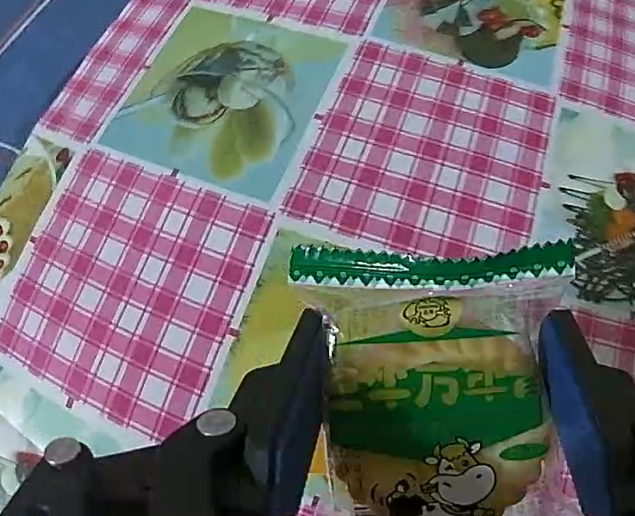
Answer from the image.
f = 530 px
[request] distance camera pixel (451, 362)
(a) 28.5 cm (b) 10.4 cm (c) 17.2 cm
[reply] (b) 10.4 cm
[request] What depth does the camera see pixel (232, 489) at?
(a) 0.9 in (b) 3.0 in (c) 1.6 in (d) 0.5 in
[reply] (b) 3.0 in
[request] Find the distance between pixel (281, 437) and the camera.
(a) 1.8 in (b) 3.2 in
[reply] (b) 3.2 in
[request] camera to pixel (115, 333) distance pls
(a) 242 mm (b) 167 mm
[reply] (a) 242 mm
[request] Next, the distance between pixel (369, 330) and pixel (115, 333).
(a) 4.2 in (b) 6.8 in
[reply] (b) 6.8 in
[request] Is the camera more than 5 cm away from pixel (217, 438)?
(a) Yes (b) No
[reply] (a) Yes
